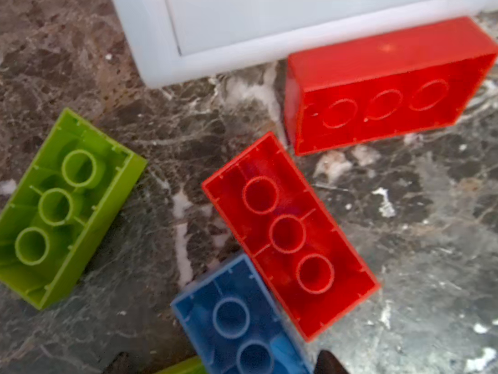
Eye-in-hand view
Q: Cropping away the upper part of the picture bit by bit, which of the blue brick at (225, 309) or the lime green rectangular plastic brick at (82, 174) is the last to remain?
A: the blue brick
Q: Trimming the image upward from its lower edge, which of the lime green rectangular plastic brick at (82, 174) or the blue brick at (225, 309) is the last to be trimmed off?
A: the lime green rectangular plastic brick
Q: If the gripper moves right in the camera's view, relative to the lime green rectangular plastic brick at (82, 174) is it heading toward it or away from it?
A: away from it
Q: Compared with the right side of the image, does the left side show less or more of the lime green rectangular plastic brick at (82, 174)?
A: more
